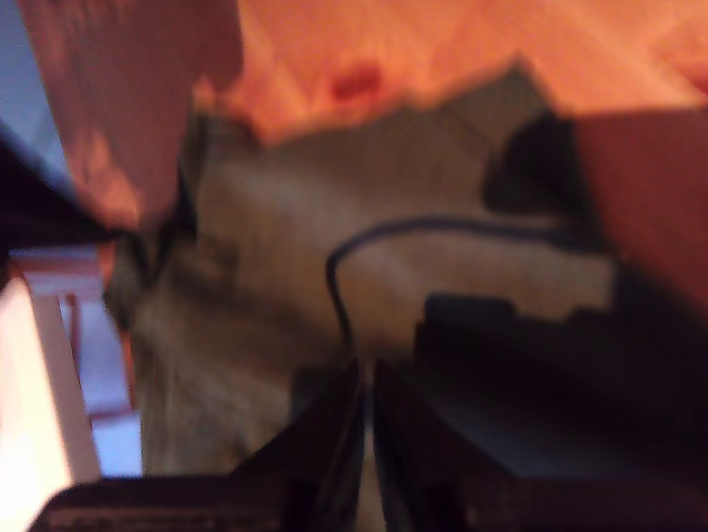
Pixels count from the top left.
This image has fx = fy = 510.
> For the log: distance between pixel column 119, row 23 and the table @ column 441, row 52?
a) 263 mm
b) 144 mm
a
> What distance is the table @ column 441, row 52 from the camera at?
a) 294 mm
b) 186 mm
b
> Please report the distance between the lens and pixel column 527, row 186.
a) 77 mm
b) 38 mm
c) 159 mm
c
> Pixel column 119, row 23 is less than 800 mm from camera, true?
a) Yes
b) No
a
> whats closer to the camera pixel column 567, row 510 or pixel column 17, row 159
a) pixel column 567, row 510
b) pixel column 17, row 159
a
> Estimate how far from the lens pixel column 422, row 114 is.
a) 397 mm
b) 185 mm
b
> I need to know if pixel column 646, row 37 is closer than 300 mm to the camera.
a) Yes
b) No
a
